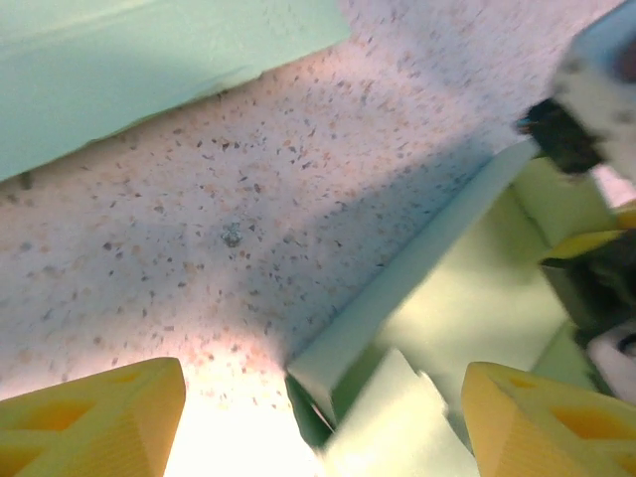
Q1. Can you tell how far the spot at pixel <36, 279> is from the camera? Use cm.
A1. The spot at pixel <36, 279> sits about 11.5 cm away.

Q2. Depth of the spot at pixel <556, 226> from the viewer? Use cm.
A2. It's about 19.2 cm away.

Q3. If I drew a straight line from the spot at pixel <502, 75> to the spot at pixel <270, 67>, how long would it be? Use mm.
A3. Estimated: 132 mm.

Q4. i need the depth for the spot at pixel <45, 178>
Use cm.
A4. 11.7 cm or so.

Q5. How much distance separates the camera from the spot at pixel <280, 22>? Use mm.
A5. Estimated at 140 mm.

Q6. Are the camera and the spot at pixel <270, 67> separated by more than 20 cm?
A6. No

